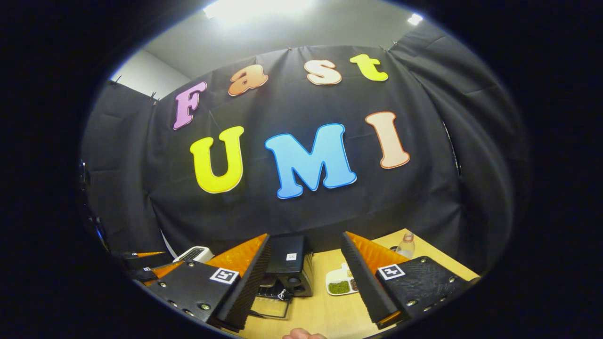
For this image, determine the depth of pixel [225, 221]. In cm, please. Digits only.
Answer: 62.0
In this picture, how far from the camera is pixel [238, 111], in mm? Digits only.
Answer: 614
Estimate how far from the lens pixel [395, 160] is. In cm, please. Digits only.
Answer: 58.7
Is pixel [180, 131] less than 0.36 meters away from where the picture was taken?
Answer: No
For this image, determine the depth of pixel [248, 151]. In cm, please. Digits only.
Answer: 61.8
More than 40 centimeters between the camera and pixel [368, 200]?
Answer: Yes
